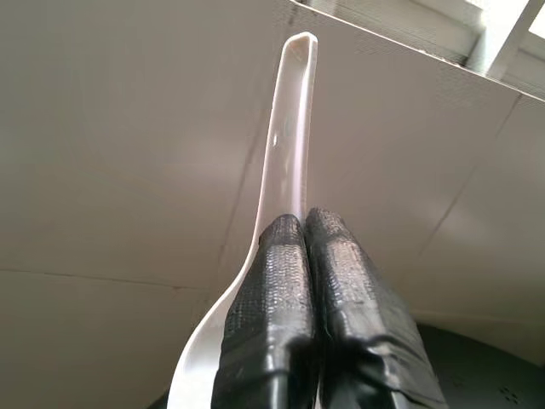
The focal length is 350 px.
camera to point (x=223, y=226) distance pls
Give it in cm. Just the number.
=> 30.3
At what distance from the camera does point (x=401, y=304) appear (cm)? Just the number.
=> 6.2
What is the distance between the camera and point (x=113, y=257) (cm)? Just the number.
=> 29.8
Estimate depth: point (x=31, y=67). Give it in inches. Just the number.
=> 8.3
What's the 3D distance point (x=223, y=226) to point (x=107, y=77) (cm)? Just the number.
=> 14.5
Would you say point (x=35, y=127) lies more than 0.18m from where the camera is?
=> yes
